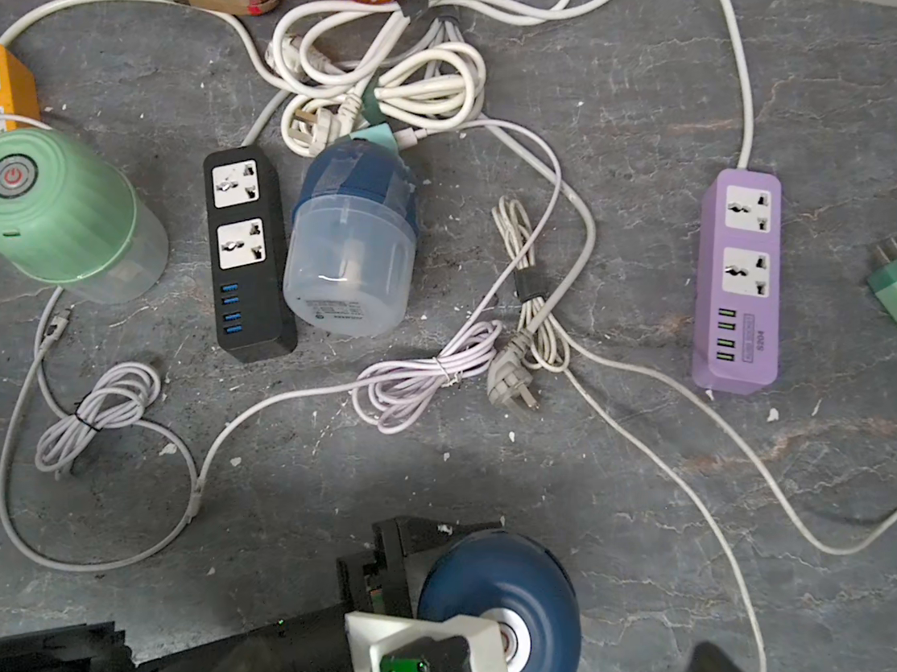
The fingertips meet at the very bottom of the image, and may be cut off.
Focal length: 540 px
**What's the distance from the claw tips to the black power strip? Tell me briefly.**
38.6cm away.

